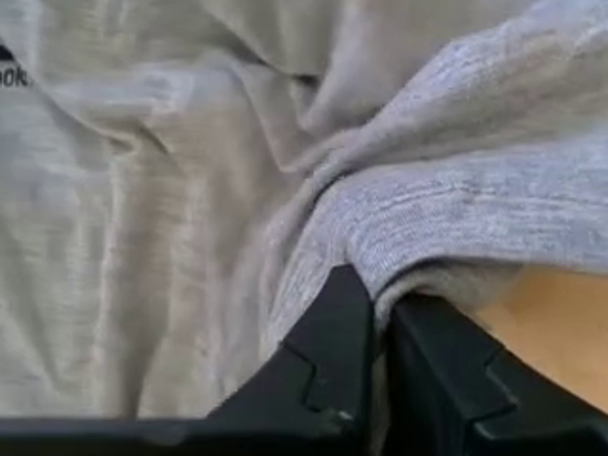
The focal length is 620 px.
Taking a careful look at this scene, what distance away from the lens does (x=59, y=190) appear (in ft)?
0.749

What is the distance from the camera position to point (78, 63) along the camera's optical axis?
21.4cm

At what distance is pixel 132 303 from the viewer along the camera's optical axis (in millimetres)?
208

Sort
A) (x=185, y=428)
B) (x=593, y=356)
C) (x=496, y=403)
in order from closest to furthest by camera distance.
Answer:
1. (x=185, y=428)
2. (x=496, y=403)
3. (x=593, y=356)

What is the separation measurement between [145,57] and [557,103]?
0.446 ft

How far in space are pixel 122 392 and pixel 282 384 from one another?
0.524 feet

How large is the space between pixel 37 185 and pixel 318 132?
0.403 ft

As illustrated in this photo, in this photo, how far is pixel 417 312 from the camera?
8.6cm

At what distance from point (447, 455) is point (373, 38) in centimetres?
11.0

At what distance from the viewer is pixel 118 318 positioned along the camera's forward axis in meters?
0.208

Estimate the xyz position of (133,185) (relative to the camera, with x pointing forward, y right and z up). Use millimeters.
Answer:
(203, -56, 14)

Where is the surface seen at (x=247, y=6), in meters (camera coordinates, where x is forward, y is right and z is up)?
(0.165, -0.015, 0.060)

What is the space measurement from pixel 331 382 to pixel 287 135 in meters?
0.117

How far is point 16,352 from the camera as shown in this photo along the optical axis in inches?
9.12

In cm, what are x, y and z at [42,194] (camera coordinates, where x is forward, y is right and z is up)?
(23.1, -9.7, 1.3)

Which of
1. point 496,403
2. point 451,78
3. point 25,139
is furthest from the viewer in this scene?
point 25,139

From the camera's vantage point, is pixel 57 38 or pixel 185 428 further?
pixel 57 38

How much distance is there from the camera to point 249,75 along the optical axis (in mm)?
182

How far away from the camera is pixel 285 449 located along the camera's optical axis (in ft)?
0.117

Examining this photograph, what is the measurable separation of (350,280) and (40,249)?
0.553 feet

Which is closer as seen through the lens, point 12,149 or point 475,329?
point 475,329

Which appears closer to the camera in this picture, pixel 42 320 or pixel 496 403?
pixel 496 403

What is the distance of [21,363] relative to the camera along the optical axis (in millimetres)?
231
